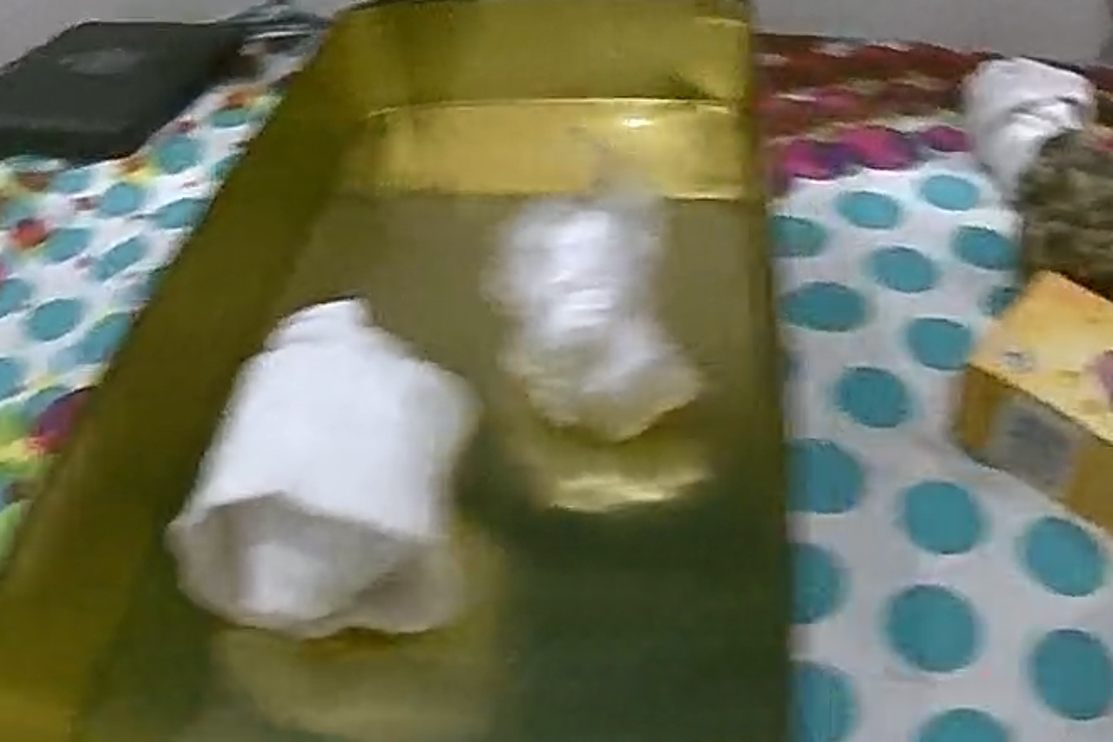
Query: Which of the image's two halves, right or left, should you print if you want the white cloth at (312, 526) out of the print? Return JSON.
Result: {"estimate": "right"}
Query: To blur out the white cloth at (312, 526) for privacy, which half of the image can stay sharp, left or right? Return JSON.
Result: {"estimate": "right"}
